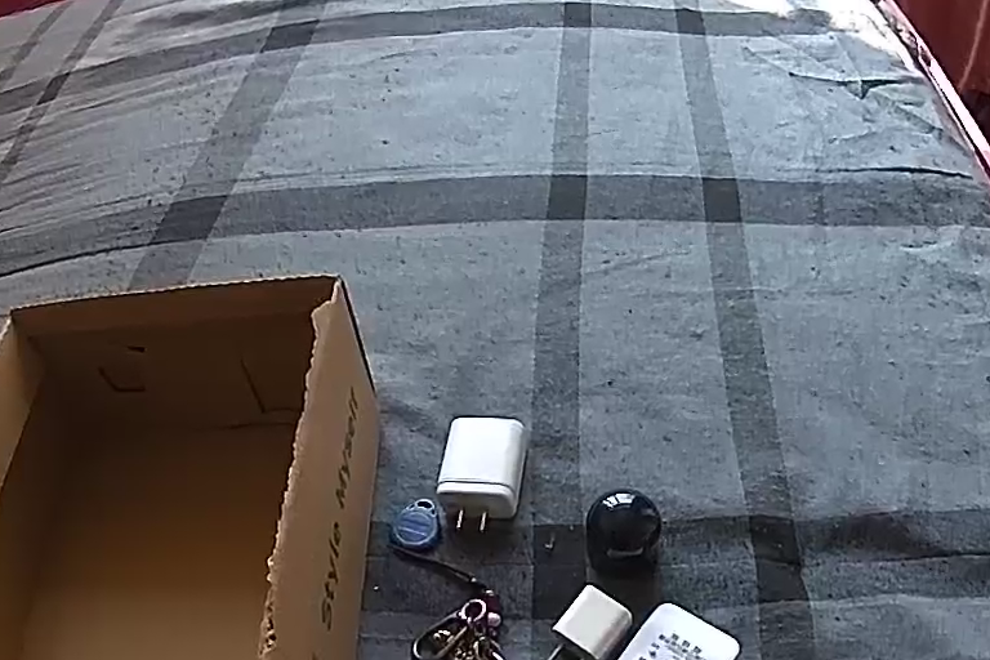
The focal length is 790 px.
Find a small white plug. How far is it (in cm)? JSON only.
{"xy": [482, 455], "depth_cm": 42.8}
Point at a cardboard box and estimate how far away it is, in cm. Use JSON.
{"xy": [152, 490], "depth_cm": 43.7}
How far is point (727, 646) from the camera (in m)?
0.368
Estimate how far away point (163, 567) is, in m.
0.409
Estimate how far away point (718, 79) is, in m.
0.670
